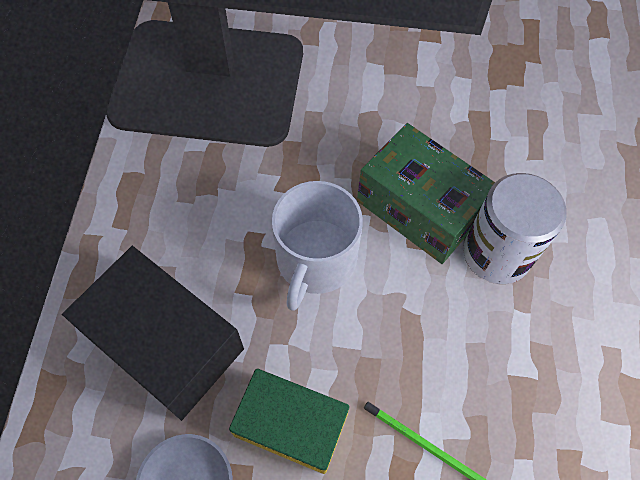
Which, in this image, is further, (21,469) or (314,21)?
(314,21)

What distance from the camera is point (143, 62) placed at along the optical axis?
2.563 ft

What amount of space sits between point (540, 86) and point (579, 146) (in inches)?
3.73

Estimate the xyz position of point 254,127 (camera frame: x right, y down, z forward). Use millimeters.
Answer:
(-77, -132, 740)

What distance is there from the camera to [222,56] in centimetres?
74.2

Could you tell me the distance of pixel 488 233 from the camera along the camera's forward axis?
23.54 inches

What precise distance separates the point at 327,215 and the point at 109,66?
1150mm

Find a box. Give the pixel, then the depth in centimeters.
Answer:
[423,191], 63.7 centimeters

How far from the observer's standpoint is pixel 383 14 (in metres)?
0.639

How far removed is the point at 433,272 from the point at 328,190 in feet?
0.481

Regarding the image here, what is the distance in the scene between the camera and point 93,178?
72.0 centimetres

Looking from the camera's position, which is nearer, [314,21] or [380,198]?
[380,198]

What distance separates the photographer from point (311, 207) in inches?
26.19

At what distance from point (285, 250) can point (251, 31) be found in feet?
1.157

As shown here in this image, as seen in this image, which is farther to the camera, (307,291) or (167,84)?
(167,84)

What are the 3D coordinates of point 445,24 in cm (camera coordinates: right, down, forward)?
(12.7, -21.9, 64.0)

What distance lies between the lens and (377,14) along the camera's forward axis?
640mm

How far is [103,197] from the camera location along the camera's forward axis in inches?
27.91
